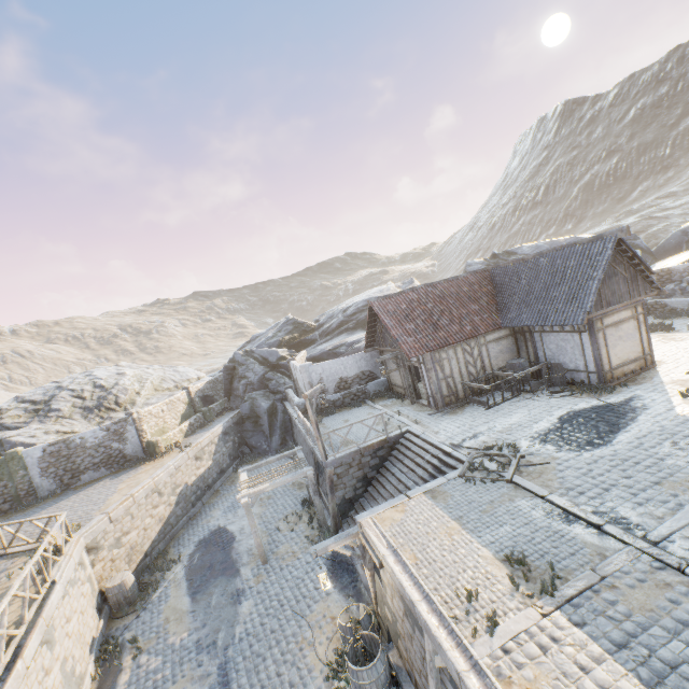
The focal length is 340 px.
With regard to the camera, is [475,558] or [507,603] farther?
[475,558]

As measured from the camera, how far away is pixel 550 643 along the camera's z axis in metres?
5.50

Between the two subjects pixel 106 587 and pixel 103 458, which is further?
pixel 103 458

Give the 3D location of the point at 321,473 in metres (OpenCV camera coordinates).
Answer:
(-1.10, 6.14, 16.44)

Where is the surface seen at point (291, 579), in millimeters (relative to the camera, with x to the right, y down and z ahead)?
(-2006, 8855, 12969)

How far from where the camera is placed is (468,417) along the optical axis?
14977 mm

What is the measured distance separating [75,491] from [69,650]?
451 inches

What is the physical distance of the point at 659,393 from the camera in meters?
12.5

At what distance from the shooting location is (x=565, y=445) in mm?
10859

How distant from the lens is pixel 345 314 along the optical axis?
3653 centimetres

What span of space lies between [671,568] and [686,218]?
55.4m

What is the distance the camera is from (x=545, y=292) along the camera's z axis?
15.6m

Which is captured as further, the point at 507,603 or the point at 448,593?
the point at 448,593

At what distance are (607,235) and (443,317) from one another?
7356 mm

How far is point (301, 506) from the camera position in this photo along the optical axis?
58.4 ft

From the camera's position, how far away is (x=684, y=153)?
68.2 meters

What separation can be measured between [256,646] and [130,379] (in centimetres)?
2766

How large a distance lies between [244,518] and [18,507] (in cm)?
1258

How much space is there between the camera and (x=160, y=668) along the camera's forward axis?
35.4 ft

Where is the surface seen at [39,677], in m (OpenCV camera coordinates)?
(-7.79, 8.51, 8.80)

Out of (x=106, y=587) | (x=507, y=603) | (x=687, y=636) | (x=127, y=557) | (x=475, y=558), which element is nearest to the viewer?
(x=687, y=636)

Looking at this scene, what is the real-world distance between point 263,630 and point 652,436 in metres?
13.4

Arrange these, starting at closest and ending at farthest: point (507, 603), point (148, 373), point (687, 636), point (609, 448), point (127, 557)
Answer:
point (687, 636) < point (507, 603) < point (609, 448) < point (127, 557) < point (148, 373)
